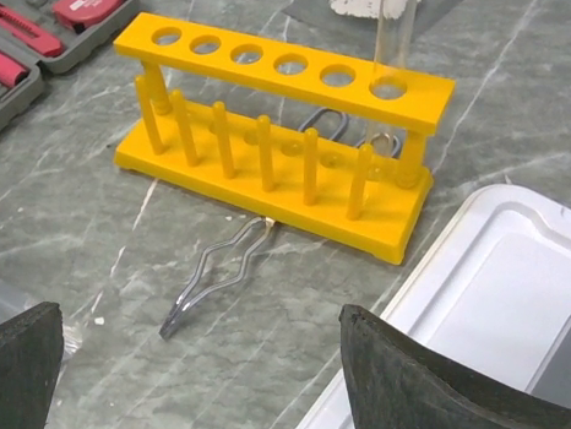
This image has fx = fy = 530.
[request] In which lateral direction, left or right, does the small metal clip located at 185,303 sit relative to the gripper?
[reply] left
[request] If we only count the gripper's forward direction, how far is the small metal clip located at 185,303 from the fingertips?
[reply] ~4.9in
